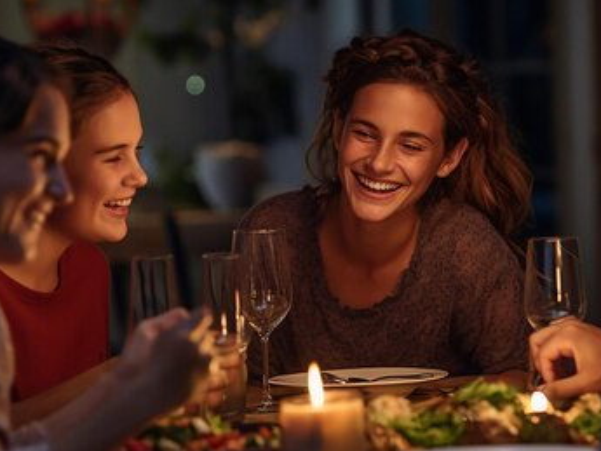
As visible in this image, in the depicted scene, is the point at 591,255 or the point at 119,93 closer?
the point at 119,93

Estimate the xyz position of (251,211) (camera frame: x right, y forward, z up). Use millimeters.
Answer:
(-87, 3109, 25)

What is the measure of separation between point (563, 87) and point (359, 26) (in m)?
1.79

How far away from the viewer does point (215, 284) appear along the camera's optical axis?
214 cm

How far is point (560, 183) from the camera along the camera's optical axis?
6.65m

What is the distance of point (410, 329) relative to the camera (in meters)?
3.02

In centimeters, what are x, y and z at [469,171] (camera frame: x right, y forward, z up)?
(31, 317, 10)

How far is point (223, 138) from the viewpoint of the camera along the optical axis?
939 centimetres

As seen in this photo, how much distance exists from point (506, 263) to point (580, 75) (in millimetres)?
3554

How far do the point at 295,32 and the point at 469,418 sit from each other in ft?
23.0

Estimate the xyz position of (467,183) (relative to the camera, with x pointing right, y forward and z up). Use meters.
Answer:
(0.31, 3.19, 0.08)

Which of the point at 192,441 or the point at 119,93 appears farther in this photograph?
the point at 119,93

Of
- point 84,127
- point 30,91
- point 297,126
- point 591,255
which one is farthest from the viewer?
point 297,126

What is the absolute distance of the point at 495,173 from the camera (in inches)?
126

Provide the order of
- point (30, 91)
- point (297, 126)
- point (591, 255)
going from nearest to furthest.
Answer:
point (30, 91) < point (591, 255) < point (297, 126)

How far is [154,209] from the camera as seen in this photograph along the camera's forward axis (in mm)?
6986

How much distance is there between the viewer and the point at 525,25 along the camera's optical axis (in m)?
6.90

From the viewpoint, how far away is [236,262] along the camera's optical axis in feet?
7.22

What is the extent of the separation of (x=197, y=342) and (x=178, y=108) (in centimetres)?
780

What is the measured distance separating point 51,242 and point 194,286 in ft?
15.1

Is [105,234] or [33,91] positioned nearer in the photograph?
[33,91]

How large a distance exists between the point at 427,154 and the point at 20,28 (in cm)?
643

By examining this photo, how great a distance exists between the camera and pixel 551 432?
6.07 ft
